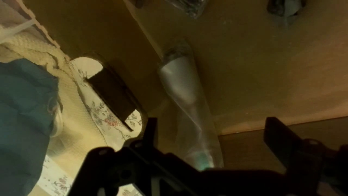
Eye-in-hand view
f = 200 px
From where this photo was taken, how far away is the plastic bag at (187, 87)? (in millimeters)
213 mm.
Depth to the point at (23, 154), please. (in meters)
0.326 m.
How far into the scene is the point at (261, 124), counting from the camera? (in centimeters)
23.9 cm.
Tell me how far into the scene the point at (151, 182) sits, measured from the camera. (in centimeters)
9.8 cm.
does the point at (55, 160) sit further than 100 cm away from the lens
No.
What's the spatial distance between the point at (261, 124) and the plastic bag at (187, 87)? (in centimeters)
10.2 cm.
